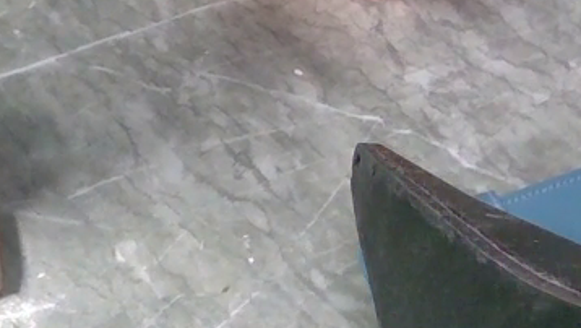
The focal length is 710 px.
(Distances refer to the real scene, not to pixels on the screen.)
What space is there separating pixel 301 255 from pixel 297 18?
0.121 meters

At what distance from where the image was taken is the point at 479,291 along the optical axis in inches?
3.80

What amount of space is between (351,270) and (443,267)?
0.767 feet

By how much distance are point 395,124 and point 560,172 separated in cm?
7.5

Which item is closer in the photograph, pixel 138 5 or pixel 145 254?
pixel 145 254

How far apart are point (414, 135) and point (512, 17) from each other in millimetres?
79

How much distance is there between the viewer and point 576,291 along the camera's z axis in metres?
0.080

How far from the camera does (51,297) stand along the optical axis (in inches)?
13.27

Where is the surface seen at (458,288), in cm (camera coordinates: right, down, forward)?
(2.2, 1.6, 10.2)

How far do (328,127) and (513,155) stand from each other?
0.278 feet

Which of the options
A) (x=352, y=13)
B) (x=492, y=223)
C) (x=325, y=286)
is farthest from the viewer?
(x=352, y=13)

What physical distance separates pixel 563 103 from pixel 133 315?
0.739 ft

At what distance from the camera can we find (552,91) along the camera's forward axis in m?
0.356

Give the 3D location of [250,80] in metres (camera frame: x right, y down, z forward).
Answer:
(-0.021, -0.043, 0.360)

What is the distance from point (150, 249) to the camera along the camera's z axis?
342 millimetres

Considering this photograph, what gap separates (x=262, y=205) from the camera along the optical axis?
34.6 cm

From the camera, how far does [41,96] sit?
361 mm

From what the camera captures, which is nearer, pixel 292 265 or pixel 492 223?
pixel 492 223

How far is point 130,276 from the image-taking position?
0.339 meters

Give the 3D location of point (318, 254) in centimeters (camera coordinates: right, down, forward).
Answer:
(1.1, 4.1, 34.1)

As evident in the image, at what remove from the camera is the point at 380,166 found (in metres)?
0.135

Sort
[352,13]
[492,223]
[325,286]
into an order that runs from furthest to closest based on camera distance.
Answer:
[352,13], [325,286], [492,223]
